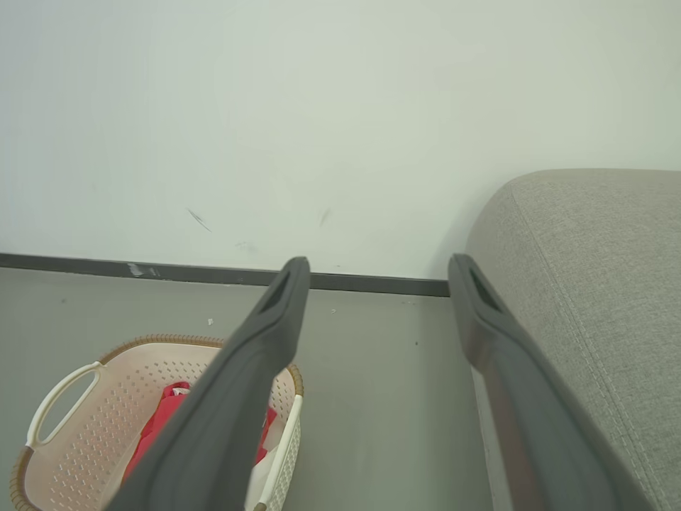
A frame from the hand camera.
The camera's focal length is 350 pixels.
- If you measured straight from pixel x=277, y=48 to pixel x=313, y=223 with a ruler, what would you get? [cm]
- 30.1 cm
- Tell me how far into the scene pixel x=277, y=48 sits, measured from the camera. [cm]
- 49.3 cm
- distance pixel x=156, y=358 and pixel x=342, y=247
[cm]
- 37.0 cm
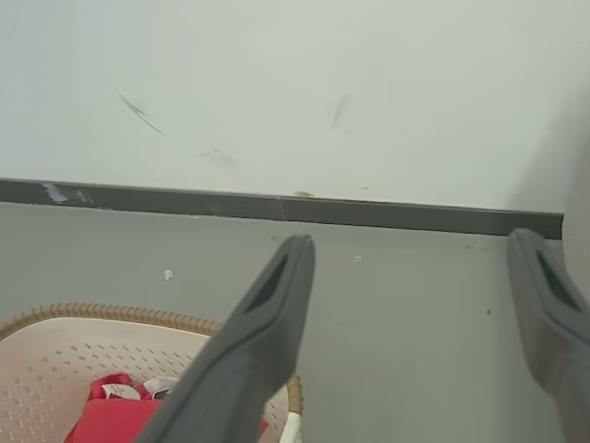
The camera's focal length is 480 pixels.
- If you measured straight from pixel x=394, y=5 to pixel x=55, y=281 with a ruler, what would you get? [cm]
- 56.7 cm
- Tell me how far into the scene pixel x=178, y=118 sits, measured from the camera. [cm]
- 64.3 cm
- distance pixel x=188, y=213 and pixel x=178, y=118
[cm]
- 17.4 cm
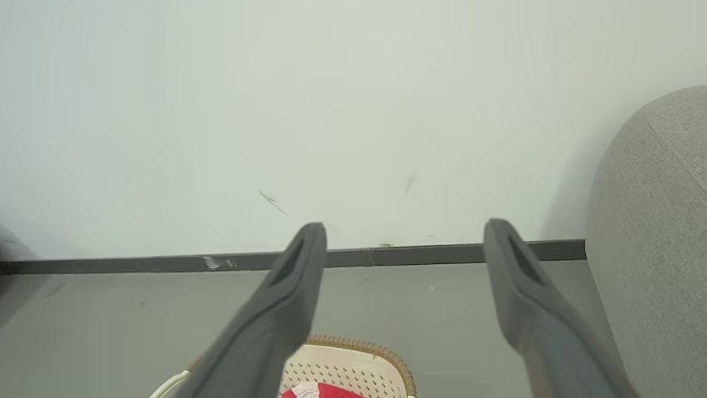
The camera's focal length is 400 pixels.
- If you measured straight from pixel x=111, y=7 to pixel x=355, y=259 with a ruler, what would you get? [cm]
- 55.1 cm
- Tell me how far into the scene pixel x=625, y=44 sits, measured from the camera. [cm]
- 45.1 cm
- distance pixel x=556, y=62 and pixel x=145, y=273
[cm]
- 93.7 cm
